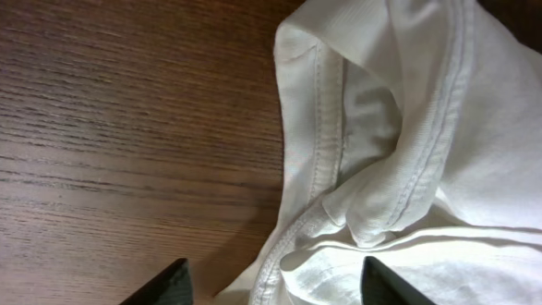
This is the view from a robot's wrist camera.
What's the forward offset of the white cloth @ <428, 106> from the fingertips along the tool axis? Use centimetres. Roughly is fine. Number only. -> 1
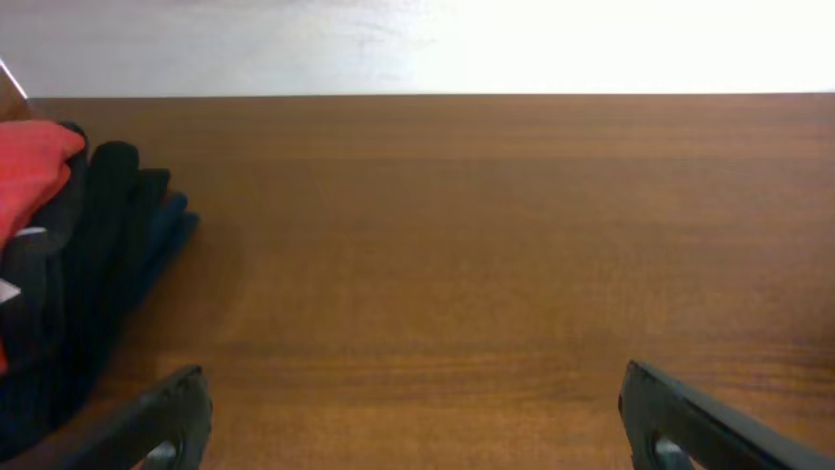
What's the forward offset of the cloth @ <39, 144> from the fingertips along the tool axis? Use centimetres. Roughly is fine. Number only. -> 23
